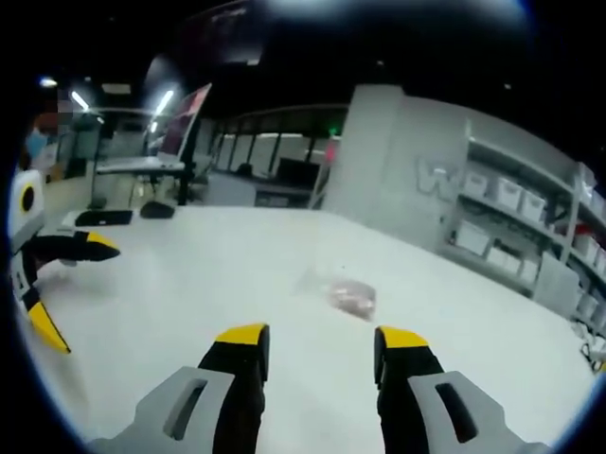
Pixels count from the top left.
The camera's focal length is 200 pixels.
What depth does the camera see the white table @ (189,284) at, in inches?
8.8
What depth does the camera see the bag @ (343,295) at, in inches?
11.0
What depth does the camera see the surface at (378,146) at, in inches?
95.1
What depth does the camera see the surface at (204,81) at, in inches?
117.0
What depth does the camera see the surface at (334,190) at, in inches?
109.6
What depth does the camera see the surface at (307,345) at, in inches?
7.5
